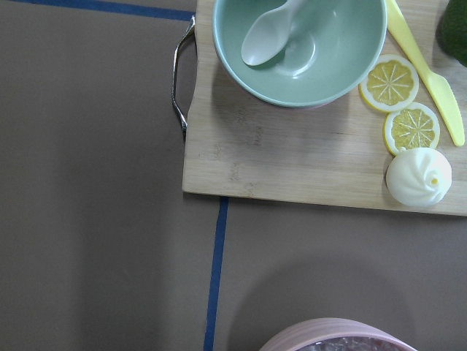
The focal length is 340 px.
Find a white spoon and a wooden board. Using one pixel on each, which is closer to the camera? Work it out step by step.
White spoon: at (266, 38), depth ≈ 30.2 cm
Wooden board: at (255, 149), depth ≈ 33.8 cm
Compare the depths: 30.2 < 33.8
Answer: white spoon
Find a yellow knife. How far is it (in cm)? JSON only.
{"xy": [436, 84], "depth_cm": 34.2}
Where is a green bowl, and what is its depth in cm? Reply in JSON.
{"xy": [331, 51], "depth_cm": 30.5}
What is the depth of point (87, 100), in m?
0.340
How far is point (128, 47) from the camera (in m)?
0.340
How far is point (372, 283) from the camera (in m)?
0.354
